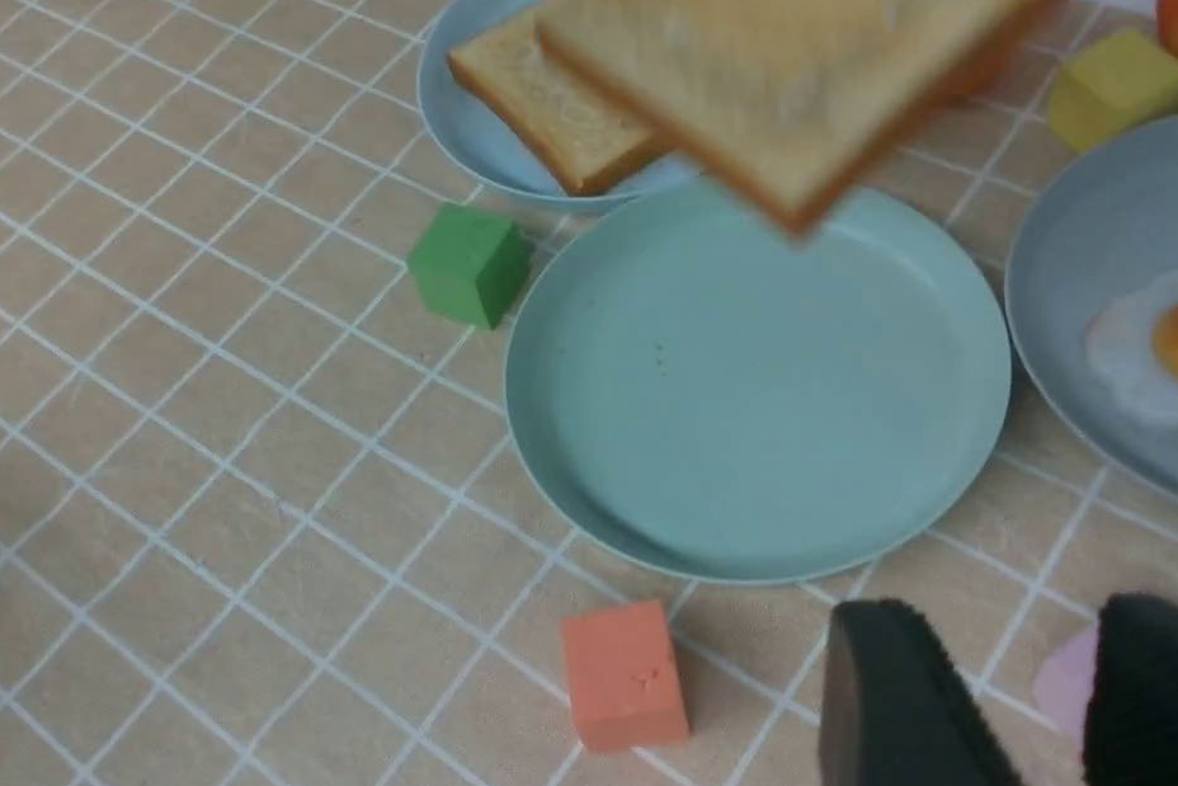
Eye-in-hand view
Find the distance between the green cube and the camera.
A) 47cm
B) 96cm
A
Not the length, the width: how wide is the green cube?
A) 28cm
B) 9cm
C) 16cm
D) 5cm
D
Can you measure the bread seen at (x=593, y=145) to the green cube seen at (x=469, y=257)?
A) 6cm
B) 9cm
B
